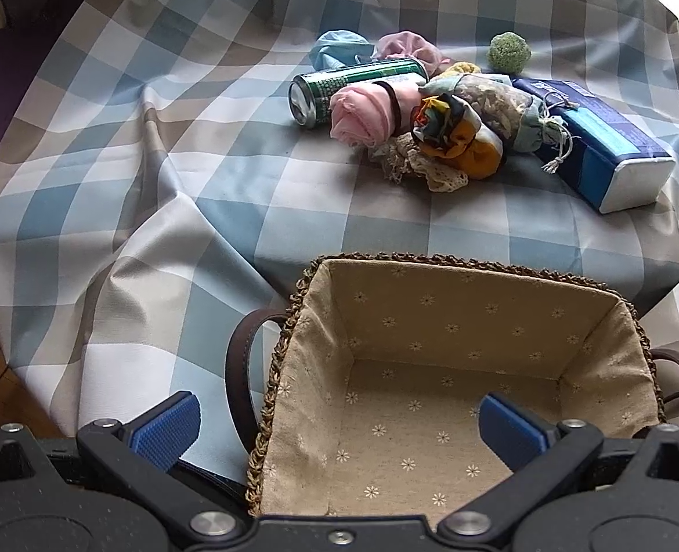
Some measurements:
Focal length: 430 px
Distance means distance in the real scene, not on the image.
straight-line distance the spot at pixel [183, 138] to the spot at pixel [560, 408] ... 0.435 m
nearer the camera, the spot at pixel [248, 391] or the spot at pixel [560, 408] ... the spot at pixel [248, 391]
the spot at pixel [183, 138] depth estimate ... 0.415 m
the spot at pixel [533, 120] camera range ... 0.323 m
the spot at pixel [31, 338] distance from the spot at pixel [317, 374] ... 0.276 m
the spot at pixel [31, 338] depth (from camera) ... 0.324 m
